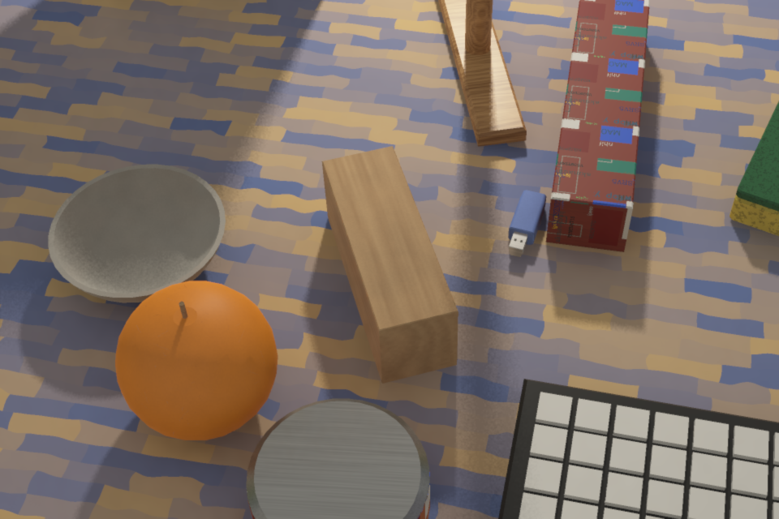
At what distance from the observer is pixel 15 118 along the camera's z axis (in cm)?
73.9

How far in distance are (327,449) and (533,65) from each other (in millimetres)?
331

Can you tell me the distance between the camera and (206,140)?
2.367 feet

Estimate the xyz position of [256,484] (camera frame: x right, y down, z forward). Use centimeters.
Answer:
(-6.1, 10.3, 52.9)

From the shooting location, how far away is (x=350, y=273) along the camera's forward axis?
62.8cm

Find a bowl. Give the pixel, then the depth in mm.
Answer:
(136, 232), 670 mm

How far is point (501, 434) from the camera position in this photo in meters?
0.582

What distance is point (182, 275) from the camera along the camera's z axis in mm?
647

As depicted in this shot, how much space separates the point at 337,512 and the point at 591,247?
9.01 inches

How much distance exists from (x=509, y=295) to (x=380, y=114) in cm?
16.3

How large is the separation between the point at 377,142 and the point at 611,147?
147 mm

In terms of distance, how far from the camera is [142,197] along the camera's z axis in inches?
26.53

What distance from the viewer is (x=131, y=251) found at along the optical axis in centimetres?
66.0

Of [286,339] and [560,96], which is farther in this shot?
[560,96]

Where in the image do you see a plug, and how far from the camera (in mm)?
(526, 221), 656 mm

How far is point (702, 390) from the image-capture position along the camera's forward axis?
23.43 inches

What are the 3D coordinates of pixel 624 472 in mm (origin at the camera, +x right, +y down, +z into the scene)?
(112, 102, 551)

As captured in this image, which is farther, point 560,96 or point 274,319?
point 560,96

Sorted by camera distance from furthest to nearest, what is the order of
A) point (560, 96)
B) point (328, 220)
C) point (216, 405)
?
point (560, 96), point (328, 220), point (216, 405)
